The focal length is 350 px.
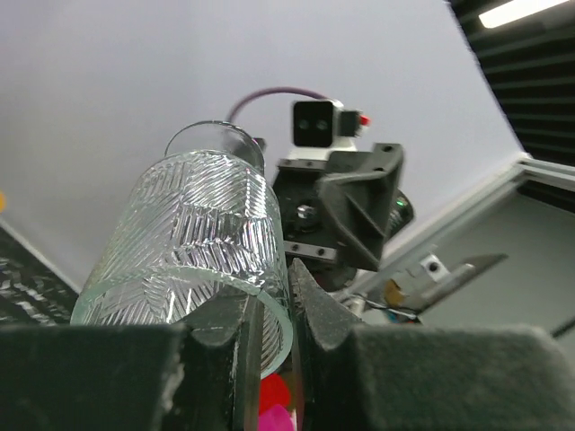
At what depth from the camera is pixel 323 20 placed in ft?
2.07

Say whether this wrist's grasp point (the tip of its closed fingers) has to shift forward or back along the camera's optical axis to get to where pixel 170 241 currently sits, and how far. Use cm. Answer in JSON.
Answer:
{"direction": "back", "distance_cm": 4.9}

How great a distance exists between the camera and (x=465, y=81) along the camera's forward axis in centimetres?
67.1

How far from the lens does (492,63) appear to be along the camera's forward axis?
254.0 cm

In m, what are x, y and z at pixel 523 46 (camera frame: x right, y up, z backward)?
(1.517, 1.075, -2.176)

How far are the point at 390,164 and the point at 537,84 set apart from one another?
2.71m

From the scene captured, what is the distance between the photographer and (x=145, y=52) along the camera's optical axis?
654mm

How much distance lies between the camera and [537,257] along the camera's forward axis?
293.4 cm

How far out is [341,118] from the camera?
1.025 ft

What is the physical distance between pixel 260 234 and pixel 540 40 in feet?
8.75

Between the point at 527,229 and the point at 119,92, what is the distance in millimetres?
3644

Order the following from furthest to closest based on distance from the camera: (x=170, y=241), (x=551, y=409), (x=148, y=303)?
(x=148, y=303) > (x=170, y=241) > (x=551, y=409)

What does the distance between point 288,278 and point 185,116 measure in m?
0.64

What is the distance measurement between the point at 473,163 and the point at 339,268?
56.8 cm

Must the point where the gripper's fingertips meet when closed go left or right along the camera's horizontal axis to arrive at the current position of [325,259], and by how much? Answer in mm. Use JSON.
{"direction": "right", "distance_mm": 33}

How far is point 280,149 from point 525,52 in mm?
2352

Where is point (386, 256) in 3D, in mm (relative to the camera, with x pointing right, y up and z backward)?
(240, -87, -797)

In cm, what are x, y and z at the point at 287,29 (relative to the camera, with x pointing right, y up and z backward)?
(1.3, 34.4, -63.7)

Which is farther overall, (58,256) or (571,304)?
(571,304)

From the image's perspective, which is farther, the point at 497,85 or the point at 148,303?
the point at 497,85

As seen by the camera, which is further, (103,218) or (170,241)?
(103,218)

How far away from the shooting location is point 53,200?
74.8 centimetres

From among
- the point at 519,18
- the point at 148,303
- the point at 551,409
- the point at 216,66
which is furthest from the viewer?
the point at 519,18

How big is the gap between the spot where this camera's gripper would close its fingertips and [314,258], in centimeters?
10.7

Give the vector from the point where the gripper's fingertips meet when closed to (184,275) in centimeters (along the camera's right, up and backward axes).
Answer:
(-2.4, 0.3, 5.4)

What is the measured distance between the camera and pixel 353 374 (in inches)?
1.41

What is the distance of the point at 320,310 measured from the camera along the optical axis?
3.49 inches
